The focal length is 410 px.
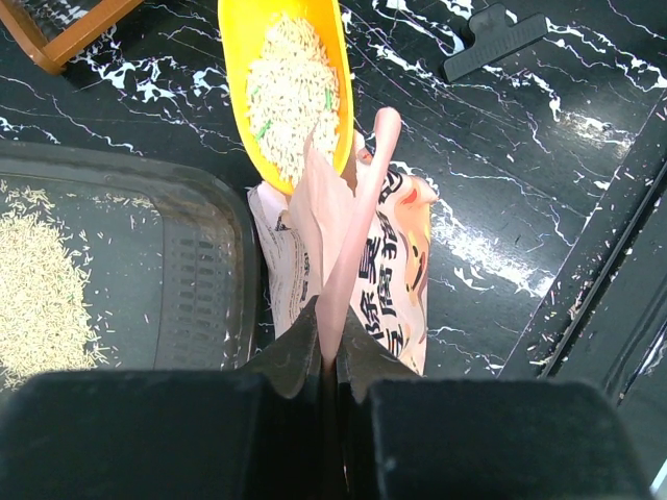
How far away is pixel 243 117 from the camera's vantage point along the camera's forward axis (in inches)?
7.75

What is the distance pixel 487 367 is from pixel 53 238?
0.433 meters

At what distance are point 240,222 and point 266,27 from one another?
14.3 cm

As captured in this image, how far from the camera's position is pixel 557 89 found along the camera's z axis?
37.1 centimetres

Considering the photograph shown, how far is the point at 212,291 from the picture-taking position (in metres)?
0.308

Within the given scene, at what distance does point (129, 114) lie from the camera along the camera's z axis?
0.398 m

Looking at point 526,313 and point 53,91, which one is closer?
point 526,313

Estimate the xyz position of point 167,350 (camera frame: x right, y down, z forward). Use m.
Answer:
(-0.131, 0.075, 0.316)

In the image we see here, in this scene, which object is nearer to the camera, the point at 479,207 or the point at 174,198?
the point at 174,198

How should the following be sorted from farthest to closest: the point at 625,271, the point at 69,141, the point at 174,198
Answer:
the point at 69,141 > the point at 625,271 > the point at 174,198

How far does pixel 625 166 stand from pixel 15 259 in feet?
1.915

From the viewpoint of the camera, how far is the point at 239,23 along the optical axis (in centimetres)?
20.3

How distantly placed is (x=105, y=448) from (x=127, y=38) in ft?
1.546

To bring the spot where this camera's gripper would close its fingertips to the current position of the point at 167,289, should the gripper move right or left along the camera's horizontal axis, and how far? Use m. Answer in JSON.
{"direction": "left", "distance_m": 0.129}

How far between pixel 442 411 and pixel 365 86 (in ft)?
1.279

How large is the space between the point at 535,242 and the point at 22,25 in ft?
1.670

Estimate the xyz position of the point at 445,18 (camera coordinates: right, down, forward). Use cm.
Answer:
(10.3, -22.1, 37.7)

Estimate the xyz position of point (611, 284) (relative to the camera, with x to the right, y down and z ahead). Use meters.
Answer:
(0.253, 0.028, 0.368)

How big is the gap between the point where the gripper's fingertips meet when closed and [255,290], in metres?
0.180

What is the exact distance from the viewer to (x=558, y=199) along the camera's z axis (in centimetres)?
37.2

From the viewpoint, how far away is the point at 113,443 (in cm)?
3.1

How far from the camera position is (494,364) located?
1.239ft

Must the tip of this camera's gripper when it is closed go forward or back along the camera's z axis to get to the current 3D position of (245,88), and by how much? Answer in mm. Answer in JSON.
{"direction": "forward", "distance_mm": 49}

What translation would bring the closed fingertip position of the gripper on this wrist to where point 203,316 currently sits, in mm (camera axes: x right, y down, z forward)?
(-98, 28, 160)

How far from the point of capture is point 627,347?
1.205 ft

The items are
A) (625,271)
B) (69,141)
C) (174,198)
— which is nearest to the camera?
(174,198)

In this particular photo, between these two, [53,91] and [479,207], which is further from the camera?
[53,91]
